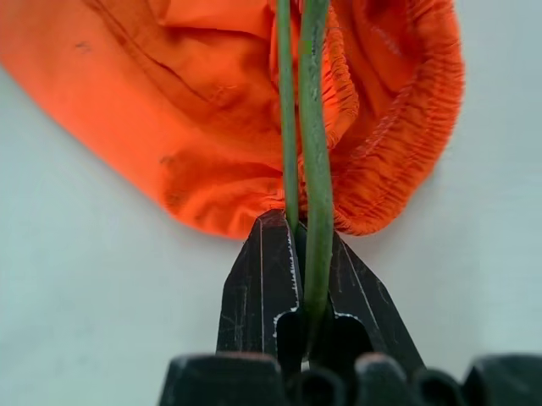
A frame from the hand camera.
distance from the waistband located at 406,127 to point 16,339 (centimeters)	14.7
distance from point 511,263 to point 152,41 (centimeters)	15.6
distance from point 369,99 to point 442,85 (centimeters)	2.2
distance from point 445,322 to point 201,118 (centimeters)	11.0
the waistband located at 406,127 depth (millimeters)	103
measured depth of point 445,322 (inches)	4.4
